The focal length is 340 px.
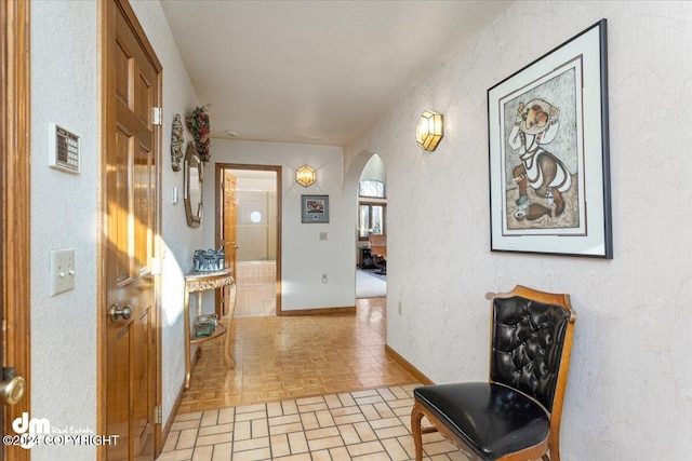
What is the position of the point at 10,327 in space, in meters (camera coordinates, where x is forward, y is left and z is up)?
(0.71, 0.69, -0.20)

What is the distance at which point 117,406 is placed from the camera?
130cm

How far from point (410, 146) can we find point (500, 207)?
1.29 m

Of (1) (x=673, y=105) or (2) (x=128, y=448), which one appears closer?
(1) (x=673, y=105)

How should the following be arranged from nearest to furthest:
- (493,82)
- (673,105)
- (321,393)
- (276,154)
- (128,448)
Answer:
(673,105) < (128,448) < (493,82) < (321,393) < (276,154)

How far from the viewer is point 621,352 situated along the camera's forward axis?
1334 mm

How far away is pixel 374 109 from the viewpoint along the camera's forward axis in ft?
11.6

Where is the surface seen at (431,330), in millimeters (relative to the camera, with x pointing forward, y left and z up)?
(2670, -666, -780)

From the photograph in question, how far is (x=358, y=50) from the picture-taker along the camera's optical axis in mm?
2369

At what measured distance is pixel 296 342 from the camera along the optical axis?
3.74 metres

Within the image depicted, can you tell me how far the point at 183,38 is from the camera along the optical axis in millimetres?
2236

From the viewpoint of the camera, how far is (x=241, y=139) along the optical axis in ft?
15.3

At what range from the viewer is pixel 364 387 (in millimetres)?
2688

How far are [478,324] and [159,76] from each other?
2.35 meters

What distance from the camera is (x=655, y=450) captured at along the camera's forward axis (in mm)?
1211

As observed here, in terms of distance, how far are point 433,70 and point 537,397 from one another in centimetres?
228

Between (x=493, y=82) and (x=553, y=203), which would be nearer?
(x=553, y=203)

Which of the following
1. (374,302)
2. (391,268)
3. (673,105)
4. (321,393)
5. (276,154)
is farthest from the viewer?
(374,302)

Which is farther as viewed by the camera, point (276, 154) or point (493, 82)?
point (276, 154)

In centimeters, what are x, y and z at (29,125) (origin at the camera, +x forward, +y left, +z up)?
(75, 69, 23)

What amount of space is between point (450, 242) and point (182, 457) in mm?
2064

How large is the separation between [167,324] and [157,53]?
1.54 m

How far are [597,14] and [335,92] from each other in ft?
6.74
